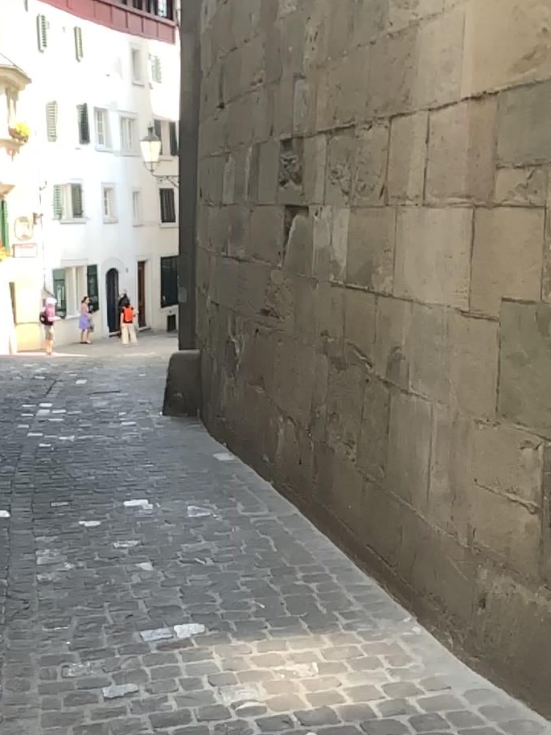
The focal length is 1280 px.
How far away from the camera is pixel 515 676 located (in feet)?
11.1

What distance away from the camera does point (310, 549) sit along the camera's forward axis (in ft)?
16.1

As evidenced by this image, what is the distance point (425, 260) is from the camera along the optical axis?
399cm

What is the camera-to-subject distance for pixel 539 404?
10.7 feet

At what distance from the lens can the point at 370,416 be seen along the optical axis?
4.56 m

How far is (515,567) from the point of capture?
3410 millimetres

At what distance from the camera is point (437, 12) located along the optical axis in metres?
3.89

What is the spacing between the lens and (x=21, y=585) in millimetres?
4540
